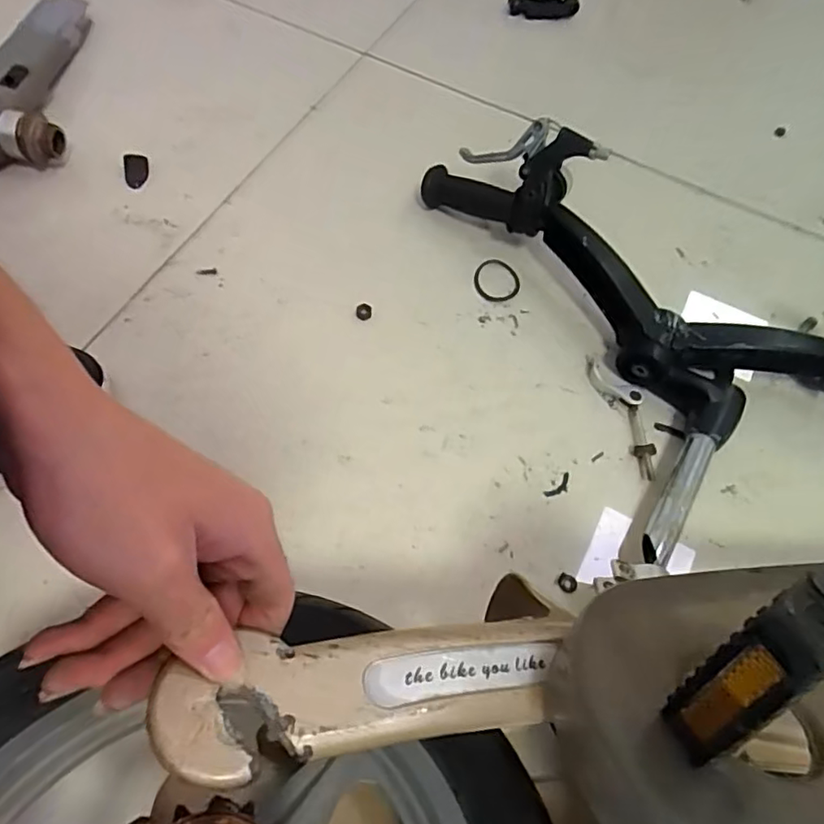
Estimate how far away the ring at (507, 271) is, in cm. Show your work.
Endpoints: (473, 280), (520, 280)
True span ≈ 4.3 cm
Apparent span = 520 - 473 = 47 px
Focal length ≈ 580 px
Depth = focal length × true span / apparent span = 580 × 4.3 / 47 = 53.1 cm
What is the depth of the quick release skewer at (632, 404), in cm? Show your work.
Endpoints: (590, 358), (654, 478)
True span ≈ 11.1 cm
Apparent span = √((654 - 590)² + (478 - 358)²) = 136 px
Depth = focal length × true span / apparent span = 580 × 11.1 / 136 = 47.3 cm
